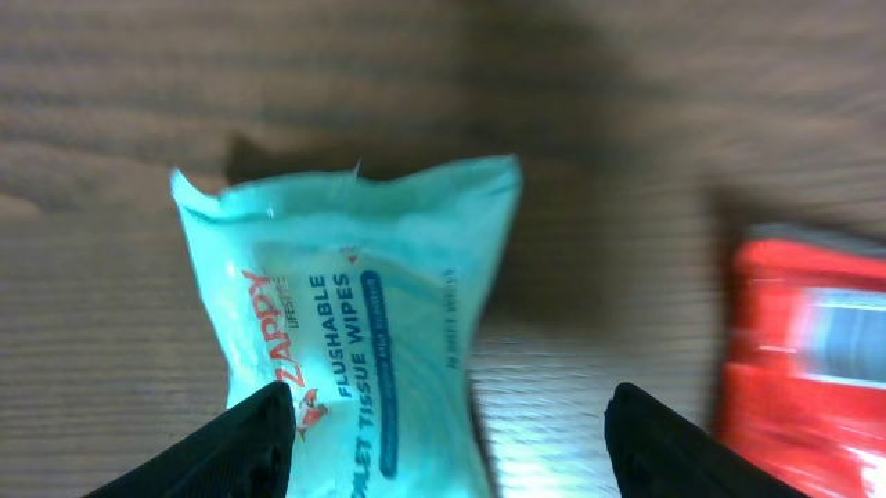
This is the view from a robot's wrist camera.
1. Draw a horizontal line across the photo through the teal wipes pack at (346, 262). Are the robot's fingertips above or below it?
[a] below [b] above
[a] below
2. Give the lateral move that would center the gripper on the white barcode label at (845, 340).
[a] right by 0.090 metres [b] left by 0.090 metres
[a] right by 0.090 metres
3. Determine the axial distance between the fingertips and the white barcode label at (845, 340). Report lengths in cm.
1.0 centimetres
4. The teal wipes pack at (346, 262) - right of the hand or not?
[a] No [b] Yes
[a] No
